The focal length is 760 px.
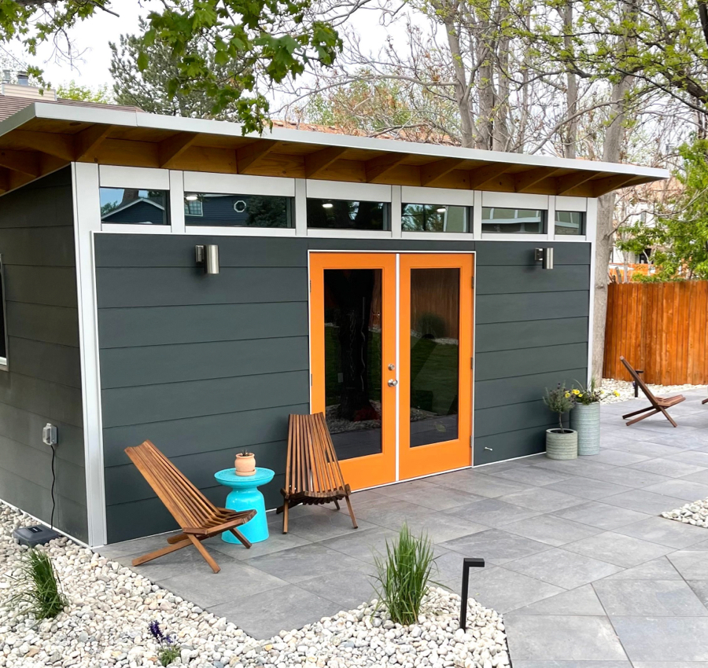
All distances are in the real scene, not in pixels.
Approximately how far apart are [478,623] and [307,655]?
2.93 feet

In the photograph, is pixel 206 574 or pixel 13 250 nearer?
pixel 206 574

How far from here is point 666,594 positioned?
421cm

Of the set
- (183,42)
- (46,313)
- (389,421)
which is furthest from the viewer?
(389,421)

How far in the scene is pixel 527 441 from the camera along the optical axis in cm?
773

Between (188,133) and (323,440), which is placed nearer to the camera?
(188,133)

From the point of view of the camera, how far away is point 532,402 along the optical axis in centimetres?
771

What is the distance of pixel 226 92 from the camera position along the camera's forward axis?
16.0 ft

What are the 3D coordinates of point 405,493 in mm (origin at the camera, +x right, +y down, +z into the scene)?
(435, 1346, 6391)

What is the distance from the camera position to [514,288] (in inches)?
294

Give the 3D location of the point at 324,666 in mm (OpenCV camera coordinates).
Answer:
(-135, 1523, 3465)

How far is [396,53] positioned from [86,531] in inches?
373

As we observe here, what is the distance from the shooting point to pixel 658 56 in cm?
663

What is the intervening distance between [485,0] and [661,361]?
270 inches

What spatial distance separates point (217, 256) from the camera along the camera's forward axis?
5.45m

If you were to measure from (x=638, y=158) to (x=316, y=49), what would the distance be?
15416 mm

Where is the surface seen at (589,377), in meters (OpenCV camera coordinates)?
(2.64, 0.49, 8.47)

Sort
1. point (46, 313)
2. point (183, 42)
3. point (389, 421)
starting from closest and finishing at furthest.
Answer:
point (183, 42) < point (46, 313) < point (389, 421)

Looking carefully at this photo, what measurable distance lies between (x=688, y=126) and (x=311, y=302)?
11271mm

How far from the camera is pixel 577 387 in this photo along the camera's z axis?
8.09 m

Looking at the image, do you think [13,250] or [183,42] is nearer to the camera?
[183,42]

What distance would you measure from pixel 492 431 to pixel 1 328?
4.56 meters

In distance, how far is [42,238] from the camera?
5.36 m
